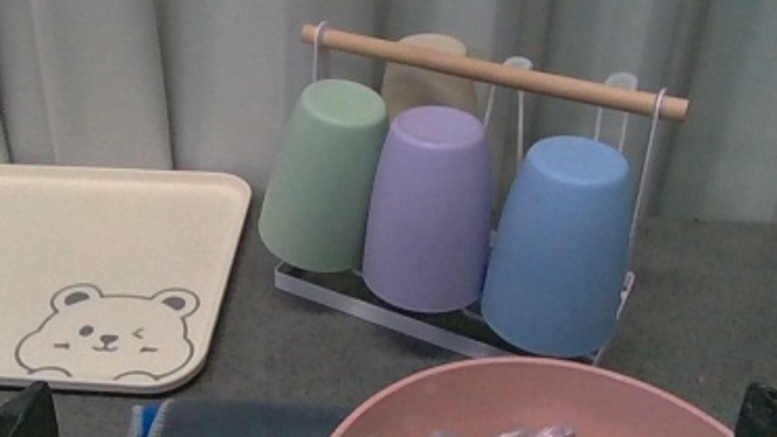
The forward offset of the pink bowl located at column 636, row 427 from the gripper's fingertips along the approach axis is 20.3 cm.
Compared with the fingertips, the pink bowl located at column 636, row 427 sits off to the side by 14.0 cm right.
